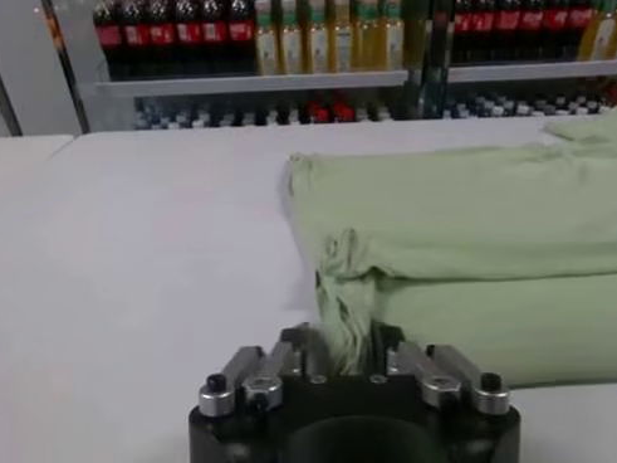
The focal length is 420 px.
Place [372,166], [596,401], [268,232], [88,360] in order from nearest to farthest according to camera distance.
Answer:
[596,401]
[88,360]
[268,232]
[372,166]

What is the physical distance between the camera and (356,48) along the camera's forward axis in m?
1.203

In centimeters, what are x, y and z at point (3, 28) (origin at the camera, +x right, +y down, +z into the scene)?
(-120.5, -79.9, 165.0)

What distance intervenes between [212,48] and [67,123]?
3.472ft

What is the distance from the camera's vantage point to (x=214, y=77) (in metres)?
1.184

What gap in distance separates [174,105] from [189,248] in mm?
1274

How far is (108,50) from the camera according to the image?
1.163 metres

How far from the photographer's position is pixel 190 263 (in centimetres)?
31.2

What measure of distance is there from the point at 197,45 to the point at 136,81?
0.657 ft

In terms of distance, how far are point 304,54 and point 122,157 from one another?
0.869m

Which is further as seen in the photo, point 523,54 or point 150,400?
point 523,54

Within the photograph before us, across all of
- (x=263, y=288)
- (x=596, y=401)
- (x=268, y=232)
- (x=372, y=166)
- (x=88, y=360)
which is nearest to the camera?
(x=596, y=401)

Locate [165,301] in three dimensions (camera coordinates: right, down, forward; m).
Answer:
(-0.096, 0.047, 0.277)

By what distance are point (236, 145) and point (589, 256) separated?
384 millimetres

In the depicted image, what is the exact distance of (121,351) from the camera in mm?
242

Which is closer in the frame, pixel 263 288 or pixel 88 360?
pixel 88 360

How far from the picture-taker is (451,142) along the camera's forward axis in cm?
50.3

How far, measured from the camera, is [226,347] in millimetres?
242

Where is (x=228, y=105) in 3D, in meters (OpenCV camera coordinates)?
(-0.282, -0.441, 1.461)

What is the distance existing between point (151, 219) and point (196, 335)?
0.507 feet

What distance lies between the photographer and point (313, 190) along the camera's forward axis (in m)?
0.398

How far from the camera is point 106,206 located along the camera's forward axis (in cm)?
38.8

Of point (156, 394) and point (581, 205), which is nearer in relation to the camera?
point (156, 394)
